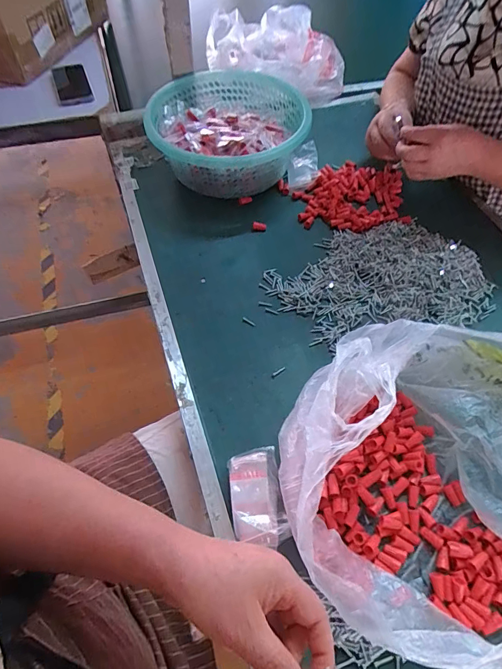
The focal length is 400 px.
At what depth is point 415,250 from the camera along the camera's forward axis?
617mm

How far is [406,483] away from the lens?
44.0cm

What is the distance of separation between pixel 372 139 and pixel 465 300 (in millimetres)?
327

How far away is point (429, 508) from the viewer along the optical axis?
42.8 cm

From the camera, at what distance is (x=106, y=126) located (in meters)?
0.79

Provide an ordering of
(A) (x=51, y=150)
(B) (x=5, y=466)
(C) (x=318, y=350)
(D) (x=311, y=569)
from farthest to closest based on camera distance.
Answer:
(A) (x=51, y=150) > (C) (x=318, y=350) > (D) (x=311, y=569) > (B) (x=5, y=466)

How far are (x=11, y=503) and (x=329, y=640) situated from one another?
0.24 metres

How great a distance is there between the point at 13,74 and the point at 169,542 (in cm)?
103.0

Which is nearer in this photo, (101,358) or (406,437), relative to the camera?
(406,437)

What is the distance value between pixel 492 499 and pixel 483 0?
74.5 cm

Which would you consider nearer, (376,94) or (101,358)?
(376,94)

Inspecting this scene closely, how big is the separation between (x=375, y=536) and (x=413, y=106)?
0.76 m

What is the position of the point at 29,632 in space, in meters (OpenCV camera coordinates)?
(-0.154, 0.207, 0.274)

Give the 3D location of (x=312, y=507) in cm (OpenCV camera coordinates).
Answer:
(5.5, 15.6, 35.7)

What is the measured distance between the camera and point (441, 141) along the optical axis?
599 mm

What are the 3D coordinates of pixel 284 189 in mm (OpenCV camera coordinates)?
(60, -261, 712)

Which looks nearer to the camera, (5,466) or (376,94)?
(5,466)

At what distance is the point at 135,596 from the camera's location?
1.289 ft

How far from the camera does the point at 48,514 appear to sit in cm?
28.2

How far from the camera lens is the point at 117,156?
0.75m

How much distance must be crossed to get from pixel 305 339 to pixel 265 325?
60 mm

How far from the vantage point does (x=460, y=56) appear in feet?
2.11

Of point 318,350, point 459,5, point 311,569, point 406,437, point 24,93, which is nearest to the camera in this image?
point 311,569
